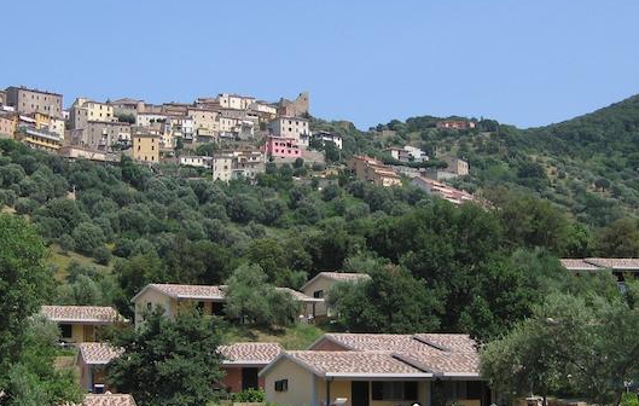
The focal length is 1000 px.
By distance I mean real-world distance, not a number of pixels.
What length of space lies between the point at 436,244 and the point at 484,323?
47.3 ft

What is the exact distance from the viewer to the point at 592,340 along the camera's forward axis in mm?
33565

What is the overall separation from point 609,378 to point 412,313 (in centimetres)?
3092

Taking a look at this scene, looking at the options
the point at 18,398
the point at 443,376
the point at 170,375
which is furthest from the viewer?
the point at 443,376

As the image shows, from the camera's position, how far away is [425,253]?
232 feet

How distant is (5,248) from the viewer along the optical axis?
30.1 meters

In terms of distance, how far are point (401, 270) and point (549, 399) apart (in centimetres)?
1929

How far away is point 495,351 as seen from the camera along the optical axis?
34.9m

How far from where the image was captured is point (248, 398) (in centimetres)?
5520

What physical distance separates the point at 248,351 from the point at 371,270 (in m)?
17.4

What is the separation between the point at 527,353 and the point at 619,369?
2.96 m

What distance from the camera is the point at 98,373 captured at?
2265 inches

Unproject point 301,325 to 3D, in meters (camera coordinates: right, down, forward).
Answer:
(-1.38, 9.33, 75.36)

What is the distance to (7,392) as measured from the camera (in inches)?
1147

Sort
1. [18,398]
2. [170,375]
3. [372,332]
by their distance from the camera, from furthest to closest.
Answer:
1. [372,332]
2. [170,375]
3. [18,398]

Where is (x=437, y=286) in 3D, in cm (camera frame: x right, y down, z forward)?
(811, 580, 6896)

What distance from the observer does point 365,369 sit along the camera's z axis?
46942 millimetres

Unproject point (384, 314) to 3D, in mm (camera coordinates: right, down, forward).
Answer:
(4219, 7279, 64833)

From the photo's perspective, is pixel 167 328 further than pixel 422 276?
No

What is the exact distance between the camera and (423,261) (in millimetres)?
70231

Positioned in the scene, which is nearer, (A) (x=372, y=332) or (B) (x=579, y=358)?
(B) (x=579, y=358)

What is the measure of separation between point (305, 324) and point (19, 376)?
51.3 meters

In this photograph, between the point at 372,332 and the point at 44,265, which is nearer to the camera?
the point at 44,265
